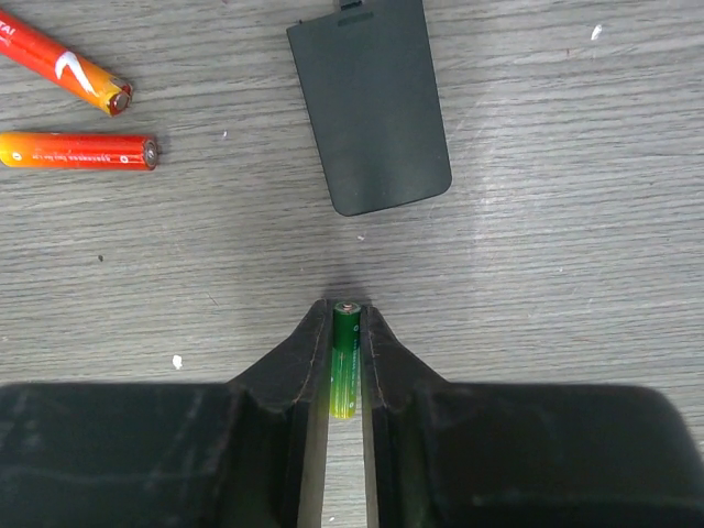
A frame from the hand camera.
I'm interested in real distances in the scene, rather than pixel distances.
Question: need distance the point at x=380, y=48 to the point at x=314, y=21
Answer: 19 millimeters

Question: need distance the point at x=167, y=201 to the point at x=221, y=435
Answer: 117 millimeters

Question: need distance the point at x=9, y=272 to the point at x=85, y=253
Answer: 28 millimeters

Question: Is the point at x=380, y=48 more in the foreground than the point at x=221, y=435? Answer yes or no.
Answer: no

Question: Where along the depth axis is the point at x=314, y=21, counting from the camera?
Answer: 116 millimeters

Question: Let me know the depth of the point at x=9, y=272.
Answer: 144 millimeters

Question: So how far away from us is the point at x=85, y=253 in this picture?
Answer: 142 millimeters

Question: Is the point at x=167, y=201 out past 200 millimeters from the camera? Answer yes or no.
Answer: no

